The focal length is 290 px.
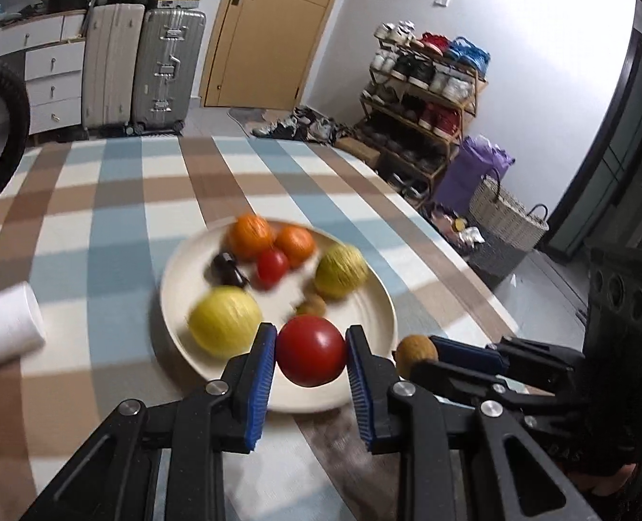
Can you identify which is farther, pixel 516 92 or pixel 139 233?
pixel 516 92

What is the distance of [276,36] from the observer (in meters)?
1.984

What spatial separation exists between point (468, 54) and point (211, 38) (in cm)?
189.4

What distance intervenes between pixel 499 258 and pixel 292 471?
52.06 inches

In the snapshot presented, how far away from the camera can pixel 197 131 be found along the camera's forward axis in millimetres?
1777

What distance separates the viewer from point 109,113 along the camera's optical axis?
1.271m

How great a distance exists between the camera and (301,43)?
7.048 ft

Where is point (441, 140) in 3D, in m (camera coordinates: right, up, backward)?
(0.719, 0.708, -1.530)

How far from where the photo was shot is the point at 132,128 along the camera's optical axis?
1.459m

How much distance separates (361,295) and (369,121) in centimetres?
196.0

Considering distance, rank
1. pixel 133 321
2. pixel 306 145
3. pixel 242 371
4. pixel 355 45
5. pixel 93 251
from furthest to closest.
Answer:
pixel 355 45 → pixel 306 145 → pixel 93 251 → pixel 133 321 → pixel 242 371

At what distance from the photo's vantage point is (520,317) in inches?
54.32

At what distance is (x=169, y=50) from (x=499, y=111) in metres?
2.036

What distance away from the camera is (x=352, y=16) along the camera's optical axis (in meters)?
2.002

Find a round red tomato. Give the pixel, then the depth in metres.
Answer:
(310, 357), 0.117 metres

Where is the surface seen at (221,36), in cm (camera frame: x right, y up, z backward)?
(-79.1, 182.2, -176.3)

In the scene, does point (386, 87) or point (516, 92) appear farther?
point (386, 87)

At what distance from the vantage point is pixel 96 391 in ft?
0.525
